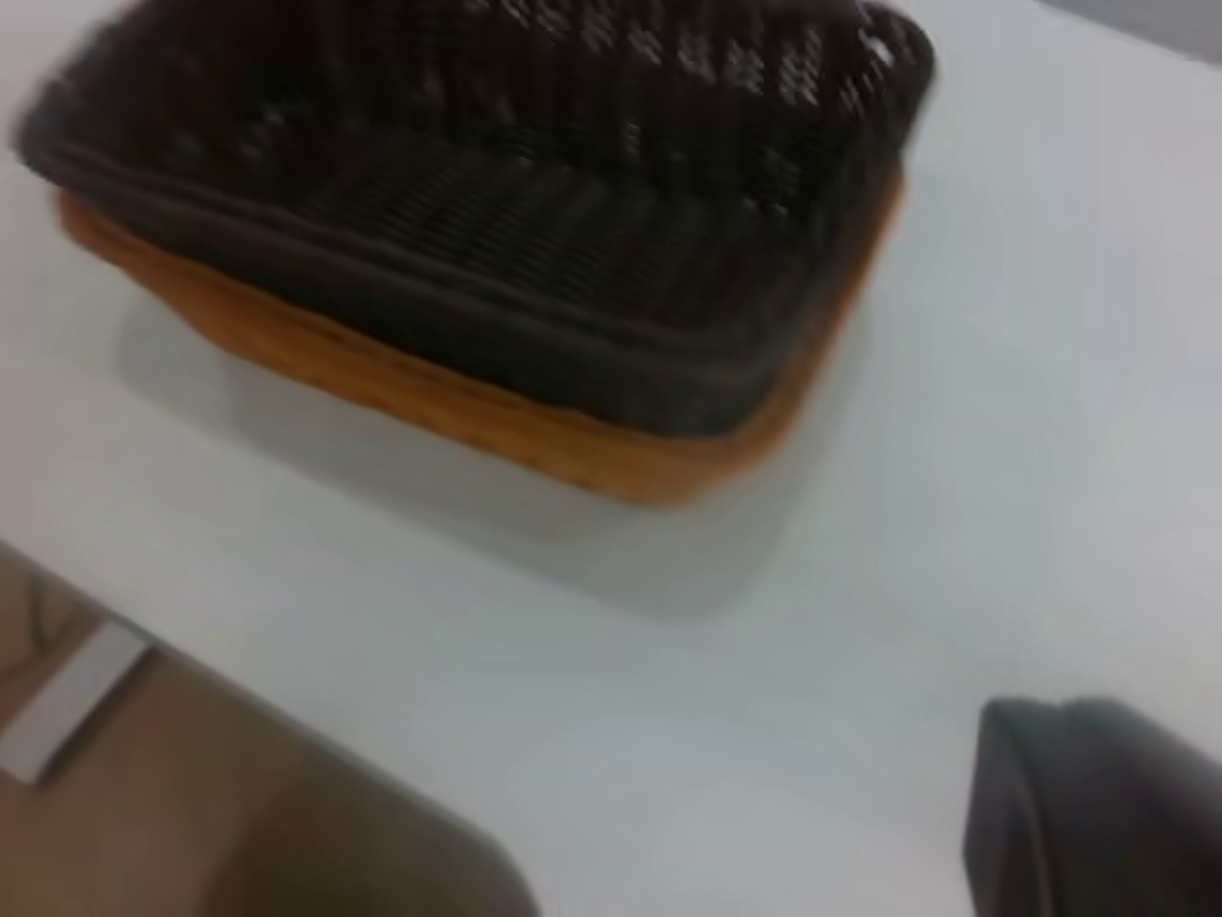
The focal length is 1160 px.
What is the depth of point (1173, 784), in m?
0.104
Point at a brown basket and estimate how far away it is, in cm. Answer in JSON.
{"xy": [621, 463], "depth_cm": 38.8}
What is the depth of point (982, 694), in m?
0.416
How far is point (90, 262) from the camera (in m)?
0.520
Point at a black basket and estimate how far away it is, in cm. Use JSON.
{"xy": [596, 205], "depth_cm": 53.0}
